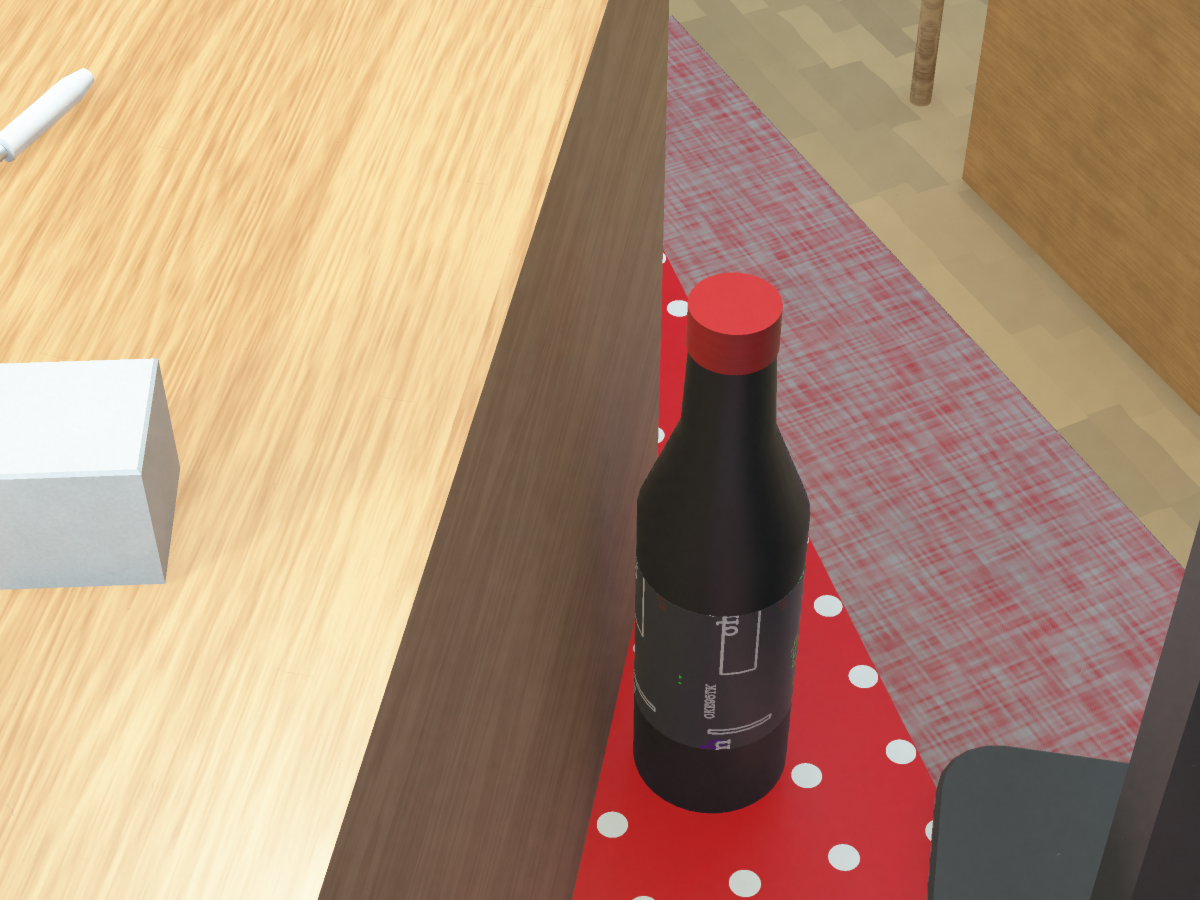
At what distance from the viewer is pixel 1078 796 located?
80.1 cm

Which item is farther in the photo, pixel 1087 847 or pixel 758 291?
pixel 1087 847

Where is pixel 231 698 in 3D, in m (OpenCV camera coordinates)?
(-0.073, 0.049, 0.417)

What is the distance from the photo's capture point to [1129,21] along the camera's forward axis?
7.223ft

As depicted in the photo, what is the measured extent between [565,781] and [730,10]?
7.501 ft

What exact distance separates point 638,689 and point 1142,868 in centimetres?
21.7

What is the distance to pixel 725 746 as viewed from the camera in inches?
30.66

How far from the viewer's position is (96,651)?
0.426 metres

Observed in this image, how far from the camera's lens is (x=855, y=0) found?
9.513ft

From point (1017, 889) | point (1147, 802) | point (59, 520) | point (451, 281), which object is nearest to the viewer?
point (59, 520)

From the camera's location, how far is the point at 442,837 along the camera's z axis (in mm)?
501

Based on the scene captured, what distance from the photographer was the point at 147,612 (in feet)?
1.420

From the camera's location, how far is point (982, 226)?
8.371 ft

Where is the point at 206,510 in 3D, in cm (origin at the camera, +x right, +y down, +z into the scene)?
(-8.4, 1.3, 45.3)

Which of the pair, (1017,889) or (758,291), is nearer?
(758,291)

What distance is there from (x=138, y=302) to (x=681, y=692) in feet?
1.046

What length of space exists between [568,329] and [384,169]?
8.3 centimetres

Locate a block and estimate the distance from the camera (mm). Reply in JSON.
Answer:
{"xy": [85, 474], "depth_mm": 414}
